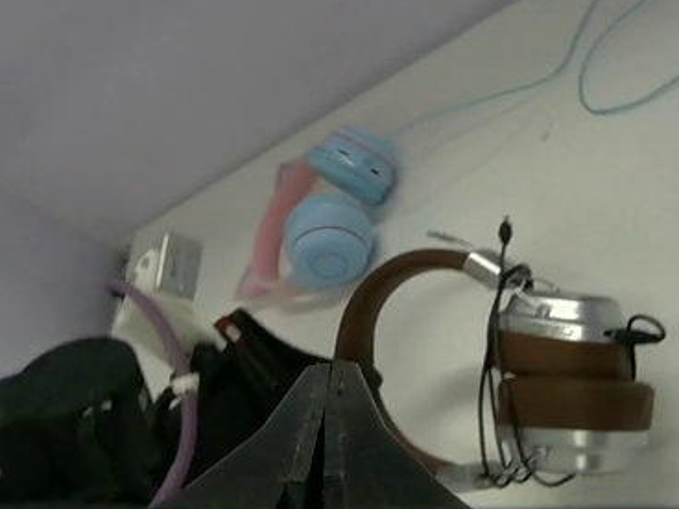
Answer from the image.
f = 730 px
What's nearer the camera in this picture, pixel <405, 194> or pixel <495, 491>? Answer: pixel <495, 491>
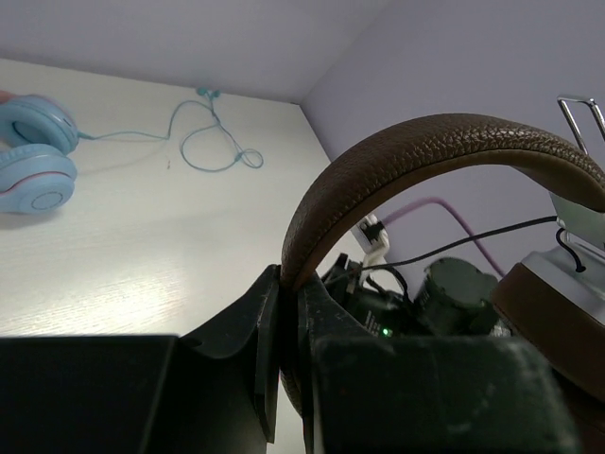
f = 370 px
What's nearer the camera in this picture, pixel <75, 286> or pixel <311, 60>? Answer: pixel <75, 286>
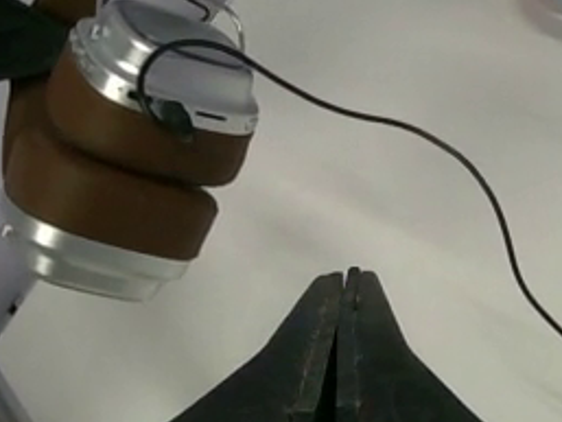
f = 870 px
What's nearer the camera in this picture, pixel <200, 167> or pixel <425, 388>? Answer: pixel <425, 388>
